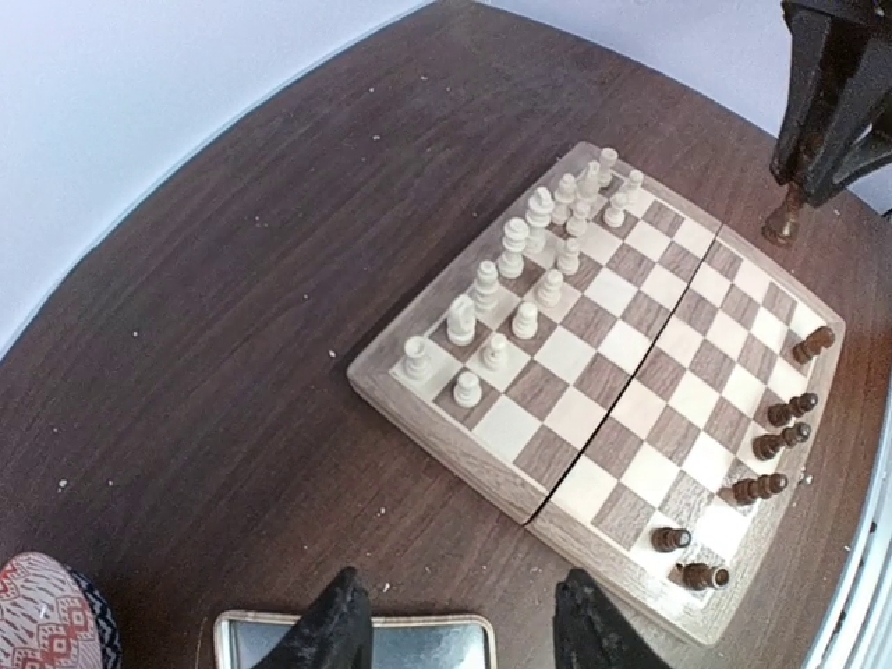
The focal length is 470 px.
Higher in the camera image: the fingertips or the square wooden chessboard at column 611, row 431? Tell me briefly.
The square wooden chessboard at column 611, row 431 is higher in the camera image.
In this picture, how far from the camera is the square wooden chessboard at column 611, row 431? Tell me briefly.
The depth is 0.271 m.
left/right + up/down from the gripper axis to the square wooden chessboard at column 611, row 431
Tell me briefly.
Move the gripper 0.089 m right and 0.071 m down.
